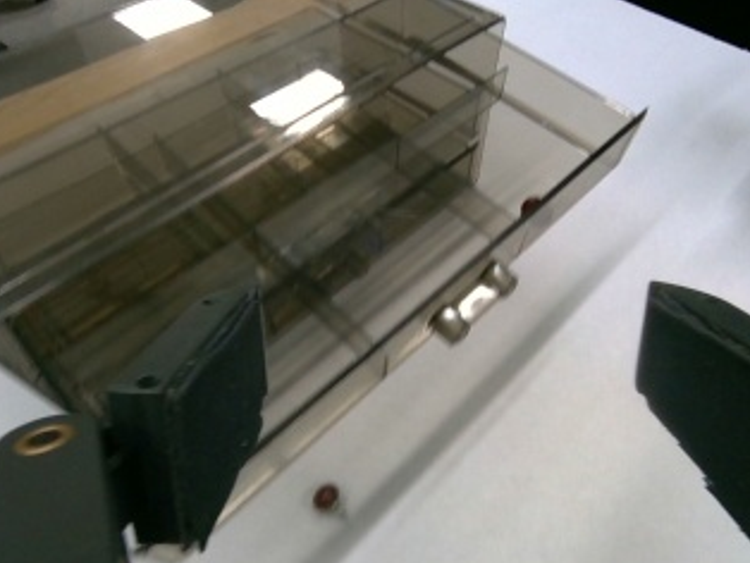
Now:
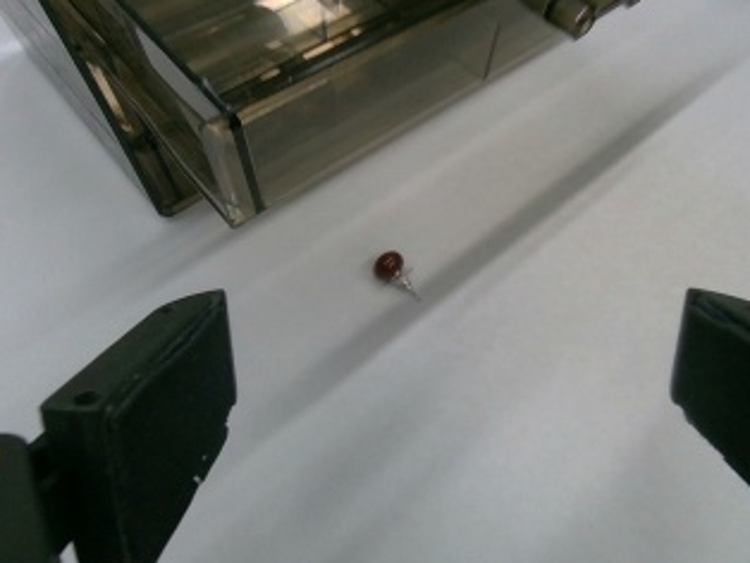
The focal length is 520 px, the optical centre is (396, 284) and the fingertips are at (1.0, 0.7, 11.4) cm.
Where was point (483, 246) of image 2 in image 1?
[412, 463]
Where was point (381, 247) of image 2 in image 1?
[321, 473]
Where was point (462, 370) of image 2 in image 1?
out of view
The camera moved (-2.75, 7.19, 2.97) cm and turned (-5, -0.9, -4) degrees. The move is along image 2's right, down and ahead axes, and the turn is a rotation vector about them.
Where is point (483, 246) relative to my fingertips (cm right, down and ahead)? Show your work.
In image 1: (412, 463)
Lens distortion: small
Corrected for the turn = (412, 463) rotated by (5, 0.9, 4) degrees = (409, 415)
Parallax in y = 415 - 246 = 169 px
Pixels from centre = 415 - 284 = 131 px
Depth = (focal length × move down - pixels from centre × move ahead) / parallax = (520 × 7.19 - 131 × 2.97) / 169 = (3738.8 - 389.07) / 169 = 3349.73 / 169 = 19.8 cm
Right of the camera = (x - centre x) × depth / focal length = (483 - 396) × 19.8 / 520 = 3.3 cm
Down from the camera = (y - centre y) × depth / focal length = (246 - 284) × 19.8 / 520 = -1.4 cm
Offset = (right, down, depth) - fingertips = (3.3, -1.4, 19.8) - (1.0, 0.7, 11.4) = (2.3, -2.1, 8.4) cm
If I closed now, would that point be between the fingertips? no
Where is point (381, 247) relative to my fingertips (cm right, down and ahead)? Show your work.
In image 1: (321, 473)
Lens distortion: small
Corrected for the turn = (321, 473) rotated by (5, 0.9, 4) degrees = (320, 418)
Parallax in y = 418 - 247 = 171 px
Pixels from centre = 418 - 284 = 134 px
Depth = (focal length × move down - pixels from centre × move ahead) / parallax = (520 × 7.19 - 134 × 2.97) / 171 = (3738.8 - 397.98) / 171 = 3340.82 / 171 = 19.5 cm
Right of the camera = (x - centre x) × depth / focal length = (381 - 396) × 19.5 / 520 = -0.6 cm
Down from the camera = (y - centre y) × depth / focal length = (247 - 284) × 19.5 / 520 = -1.4 cm
Offset = (right, down, depth) - fingertips = (-0.6, -1.4, 19.5) - (1.0, 0.7, 11.4) = (-1.6, -2.1, 8.1) cm
If I closed now, would that point be between the fingertips? no
